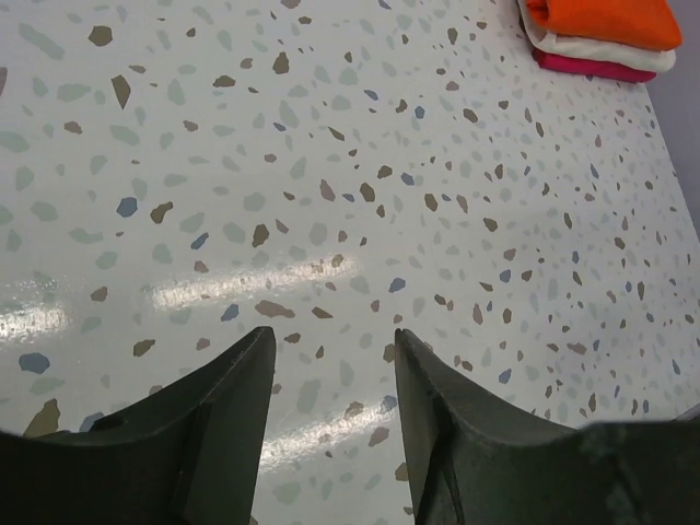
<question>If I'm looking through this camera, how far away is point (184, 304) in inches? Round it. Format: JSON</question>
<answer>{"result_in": 12}</answer>
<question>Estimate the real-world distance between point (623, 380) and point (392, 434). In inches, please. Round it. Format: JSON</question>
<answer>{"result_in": 13}</answer>
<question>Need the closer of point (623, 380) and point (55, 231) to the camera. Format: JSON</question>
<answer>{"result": "point (55, 231)"}</answer>
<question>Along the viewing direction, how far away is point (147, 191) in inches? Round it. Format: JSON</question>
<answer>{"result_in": 12}</answer>
